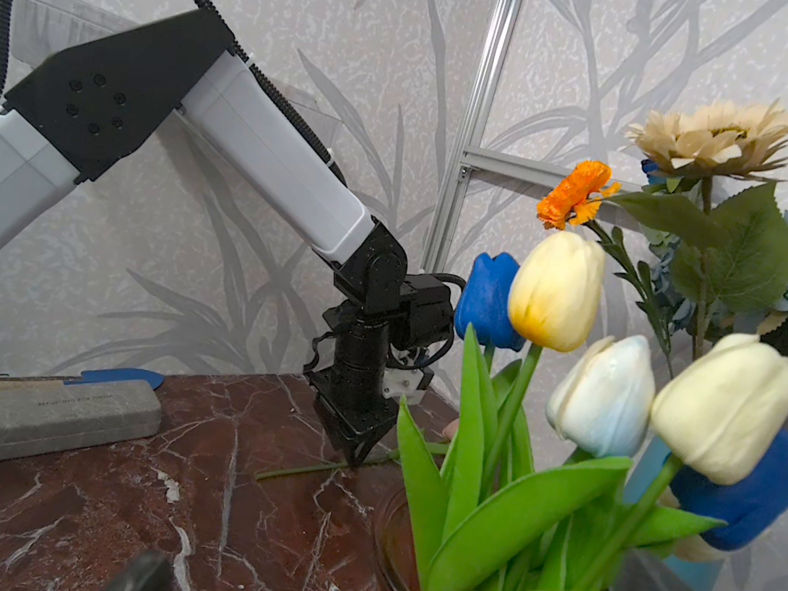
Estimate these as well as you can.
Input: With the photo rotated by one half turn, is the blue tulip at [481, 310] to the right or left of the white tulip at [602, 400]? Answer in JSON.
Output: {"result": "right"}
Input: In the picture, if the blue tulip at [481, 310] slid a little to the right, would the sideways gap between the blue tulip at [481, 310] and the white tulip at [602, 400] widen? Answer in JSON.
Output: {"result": "no"}
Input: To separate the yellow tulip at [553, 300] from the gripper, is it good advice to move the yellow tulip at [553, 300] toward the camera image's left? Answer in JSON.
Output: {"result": "no"}
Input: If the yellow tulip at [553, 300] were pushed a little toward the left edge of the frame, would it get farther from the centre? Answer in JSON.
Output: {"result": "no"}
